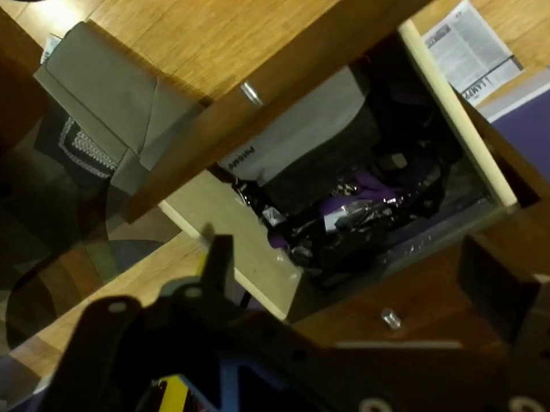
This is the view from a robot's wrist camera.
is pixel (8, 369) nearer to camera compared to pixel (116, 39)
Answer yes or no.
No
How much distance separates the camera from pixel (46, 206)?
1.59m
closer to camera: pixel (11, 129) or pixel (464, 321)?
Pixel (464, 321)
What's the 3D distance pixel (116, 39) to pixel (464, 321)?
1.28m
